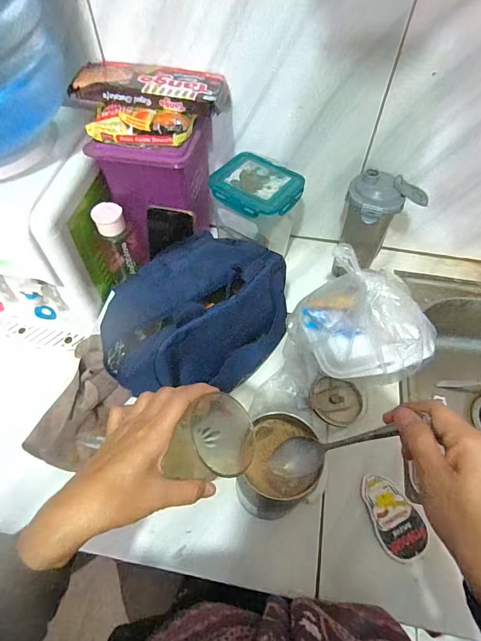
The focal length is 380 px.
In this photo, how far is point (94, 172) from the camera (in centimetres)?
56.5

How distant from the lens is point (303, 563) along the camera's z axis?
47.0 centimetres

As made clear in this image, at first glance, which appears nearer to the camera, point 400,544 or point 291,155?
point 400,544

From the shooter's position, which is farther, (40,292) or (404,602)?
(40,292)

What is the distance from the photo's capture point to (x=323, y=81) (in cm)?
52.6

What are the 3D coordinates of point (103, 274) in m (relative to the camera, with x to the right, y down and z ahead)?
(-0.242, -0.082, 0.675)

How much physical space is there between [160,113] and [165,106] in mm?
11

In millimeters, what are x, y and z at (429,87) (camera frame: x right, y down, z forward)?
(252, -312, 509)

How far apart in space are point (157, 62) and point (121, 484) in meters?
0.559

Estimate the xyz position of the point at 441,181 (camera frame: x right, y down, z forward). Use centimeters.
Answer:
(32.3, -22.3, 61.2)

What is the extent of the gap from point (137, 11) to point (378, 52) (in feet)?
1.039

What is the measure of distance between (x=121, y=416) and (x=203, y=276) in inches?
9.06

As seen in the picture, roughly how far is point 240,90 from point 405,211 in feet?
1.137

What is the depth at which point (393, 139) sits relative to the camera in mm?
573

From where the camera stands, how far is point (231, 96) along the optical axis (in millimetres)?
560

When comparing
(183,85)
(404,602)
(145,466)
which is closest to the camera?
(145,466)

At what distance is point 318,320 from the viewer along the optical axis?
1.840ft

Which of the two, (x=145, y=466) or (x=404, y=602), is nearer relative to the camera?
(x=145, y=466)

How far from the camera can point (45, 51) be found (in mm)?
458

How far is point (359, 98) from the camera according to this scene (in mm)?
534

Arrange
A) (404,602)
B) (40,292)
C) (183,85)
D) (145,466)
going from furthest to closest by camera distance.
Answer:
(40,292)
(183,85)
(404,602)
(145,466)

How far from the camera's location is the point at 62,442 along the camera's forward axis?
1.689ft
